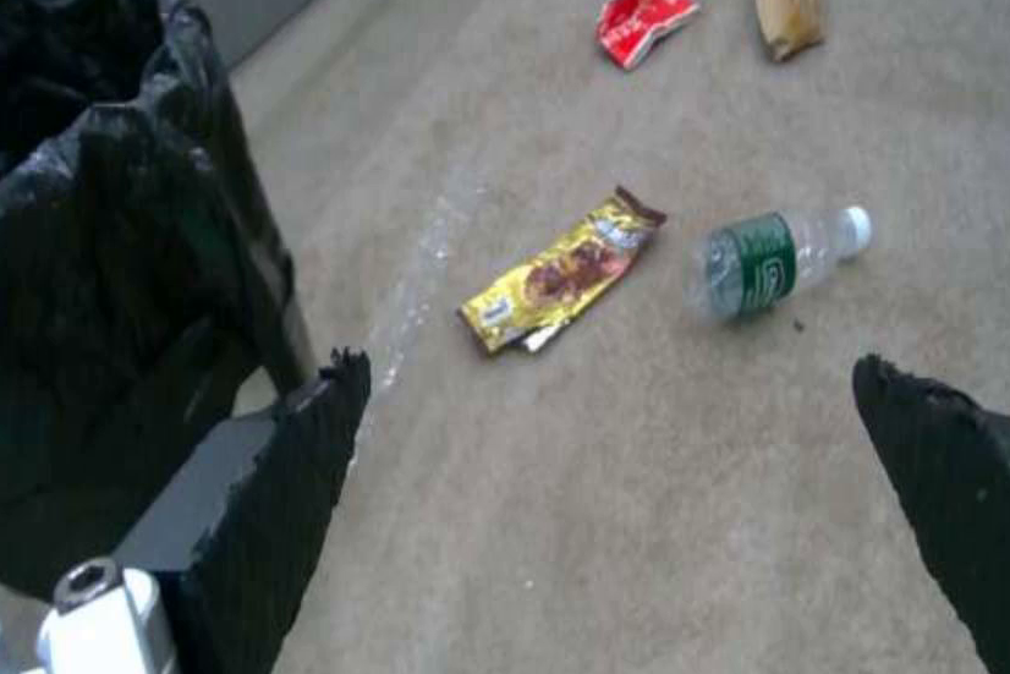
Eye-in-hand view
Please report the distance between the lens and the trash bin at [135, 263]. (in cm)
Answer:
27.5cm
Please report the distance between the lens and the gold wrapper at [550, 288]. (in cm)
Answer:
57.0cm
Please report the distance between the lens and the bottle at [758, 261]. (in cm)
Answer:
48.7cm
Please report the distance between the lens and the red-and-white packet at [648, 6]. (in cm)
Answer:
84.1cm
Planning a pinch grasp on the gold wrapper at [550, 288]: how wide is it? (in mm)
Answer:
67mm
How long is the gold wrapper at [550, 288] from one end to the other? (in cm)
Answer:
20.5cm
